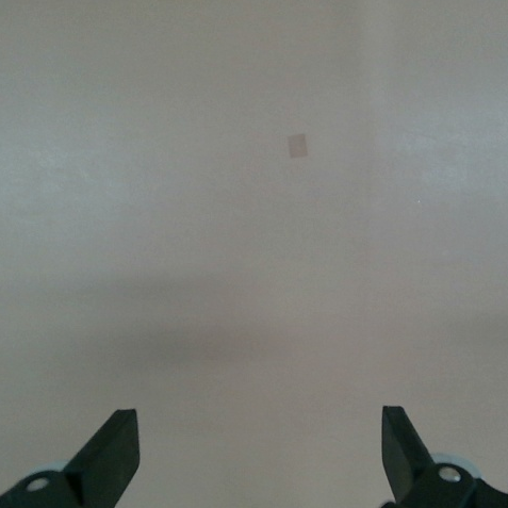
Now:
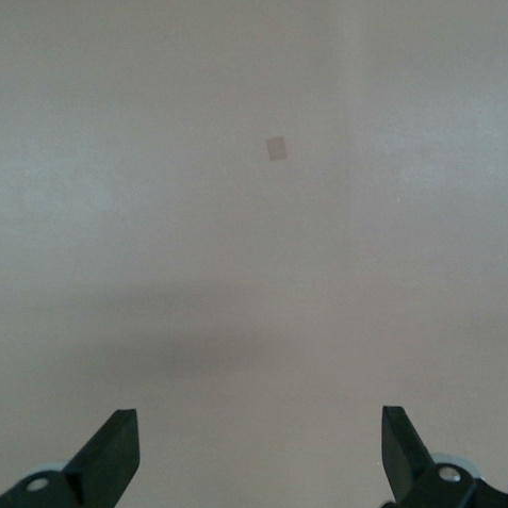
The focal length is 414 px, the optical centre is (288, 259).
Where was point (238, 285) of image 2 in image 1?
[254, 283]
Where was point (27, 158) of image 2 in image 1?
[43, 148]
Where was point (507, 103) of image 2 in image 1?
out of view
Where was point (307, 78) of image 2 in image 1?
[330, 75]
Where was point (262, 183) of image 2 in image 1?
[282, 181]
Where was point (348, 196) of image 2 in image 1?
[368, 196]
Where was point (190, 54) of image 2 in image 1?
[212, 48]
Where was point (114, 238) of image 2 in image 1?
[130, 231]
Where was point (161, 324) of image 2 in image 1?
[175, 320]
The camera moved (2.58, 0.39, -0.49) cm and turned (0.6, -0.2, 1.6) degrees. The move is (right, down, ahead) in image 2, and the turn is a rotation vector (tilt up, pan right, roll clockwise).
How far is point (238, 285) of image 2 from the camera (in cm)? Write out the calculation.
Match in image 1: (254, 283)
Lens distortion: small
Without the rotation = (254, 283) rotated by (-0.6, 0.2, -1.6) degrees = (256, 288)
Parallax in x = 256 − 238 = 18 px
Pixels from centre = 256 − 288 = -32 px
Depth = (focal length × move right − pixels from centre × move ahead) ÷ parallax = (414 × 2.58 − (-32) × (-0.49)) ÷ 18 = (1068.12 − 15.68) ÷ 18 = 1052.44 ÷ 18 = 58.5 cm
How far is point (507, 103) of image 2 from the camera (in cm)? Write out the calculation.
Match in image 1: out of view, so can't triangulate
Depth ≈ 53.4 cm
